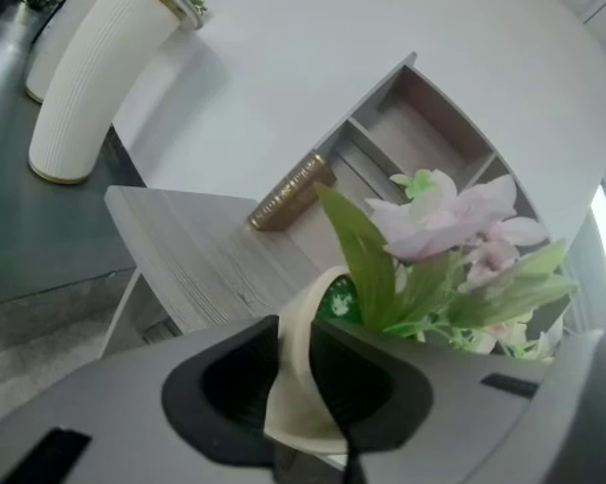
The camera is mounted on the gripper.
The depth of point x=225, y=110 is 24.2 cm.
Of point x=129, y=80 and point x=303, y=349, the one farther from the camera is point x=129, y=80.
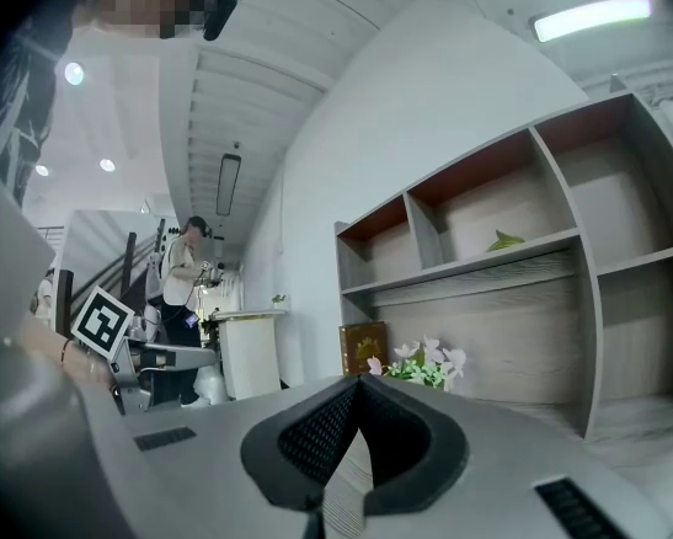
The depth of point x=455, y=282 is 40.1 cm.
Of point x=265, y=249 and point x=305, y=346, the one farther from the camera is point x=265, y=249.
